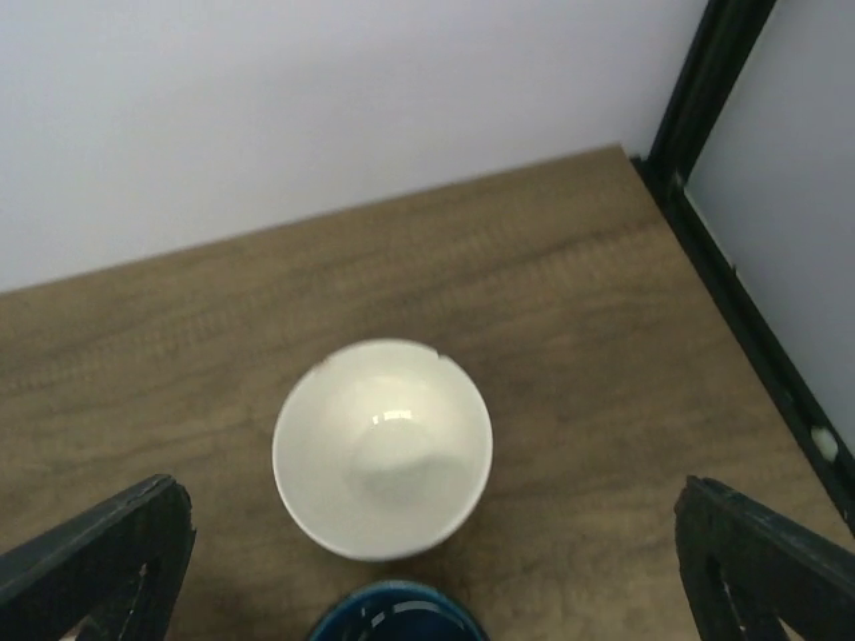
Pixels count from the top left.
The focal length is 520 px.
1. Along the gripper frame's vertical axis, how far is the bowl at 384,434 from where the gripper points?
You'd move 135mm down.
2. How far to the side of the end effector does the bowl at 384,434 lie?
It comes to 30mm to the left.
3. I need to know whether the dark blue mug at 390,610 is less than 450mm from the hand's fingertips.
yep
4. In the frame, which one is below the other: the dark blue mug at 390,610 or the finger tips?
The dark blue mug at 390,610 appears below the finger tips in the frame.
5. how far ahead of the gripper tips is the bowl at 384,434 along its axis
The bowl at 384,434: 198mm.
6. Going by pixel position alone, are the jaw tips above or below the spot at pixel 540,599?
In the shot, the jaw tips are above the spot at pixel 540,599.
